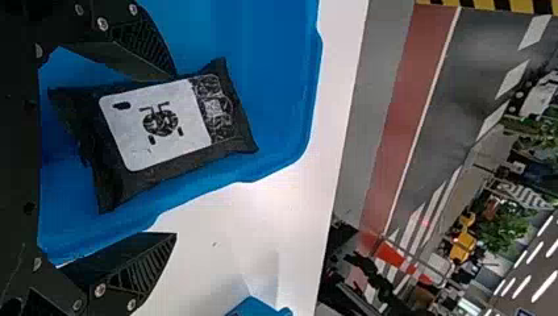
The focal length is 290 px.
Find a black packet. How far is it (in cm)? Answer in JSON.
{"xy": [121, 182], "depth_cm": 19.8}
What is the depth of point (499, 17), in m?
3.565
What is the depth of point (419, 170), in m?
3.886
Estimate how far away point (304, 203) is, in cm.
49.8
